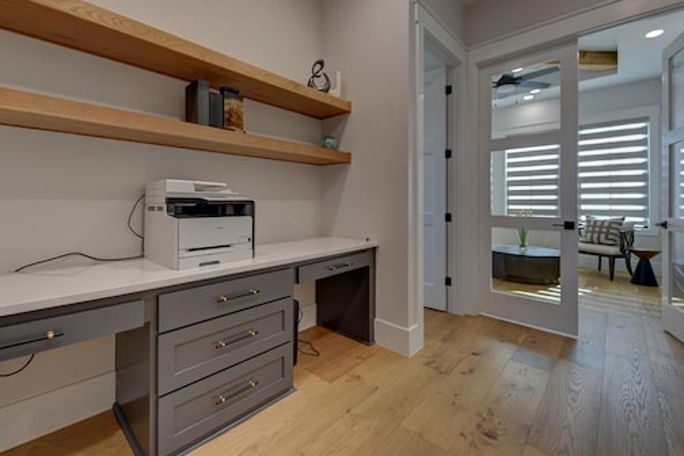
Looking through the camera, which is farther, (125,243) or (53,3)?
(125,243)

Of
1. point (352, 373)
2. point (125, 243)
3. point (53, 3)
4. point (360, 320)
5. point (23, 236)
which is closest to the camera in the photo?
point (53, 3)

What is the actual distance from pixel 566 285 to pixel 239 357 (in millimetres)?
2504

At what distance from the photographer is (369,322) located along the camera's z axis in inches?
93.5

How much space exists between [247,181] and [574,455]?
7.15 feet

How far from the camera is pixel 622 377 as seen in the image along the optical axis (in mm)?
2112

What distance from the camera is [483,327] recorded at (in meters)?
2.81

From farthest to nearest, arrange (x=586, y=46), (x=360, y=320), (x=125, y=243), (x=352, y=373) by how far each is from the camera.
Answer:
1. (x=586, y=46)
2. (x=360, y=320)
3. (x=352, y=373)
4. (x=125, y=243)

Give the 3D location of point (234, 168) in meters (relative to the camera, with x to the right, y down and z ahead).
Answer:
(-0.75, -0.41, 2.09)

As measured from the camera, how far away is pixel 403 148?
86.5 inches

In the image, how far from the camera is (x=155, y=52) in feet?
4.72

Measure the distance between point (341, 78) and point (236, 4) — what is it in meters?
0.91

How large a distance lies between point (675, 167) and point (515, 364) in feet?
6.86

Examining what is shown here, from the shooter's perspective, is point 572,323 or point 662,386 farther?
point 572,323

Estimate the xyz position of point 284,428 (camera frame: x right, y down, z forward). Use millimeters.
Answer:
(-279, 921, 1524)

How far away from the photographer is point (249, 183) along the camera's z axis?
2.19m

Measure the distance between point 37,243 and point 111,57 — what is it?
3.20ft

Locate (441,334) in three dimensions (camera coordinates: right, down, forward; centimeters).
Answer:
(76, 82, 264)

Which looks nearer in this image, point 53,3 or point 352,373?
point 53,3

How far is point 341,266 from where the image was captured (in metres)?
2.07

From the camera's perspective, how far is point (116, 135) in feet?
4.73

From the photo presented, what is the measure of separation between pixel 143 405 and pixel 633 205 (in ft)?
21.1

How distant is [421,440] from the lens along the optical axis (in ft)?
4.96
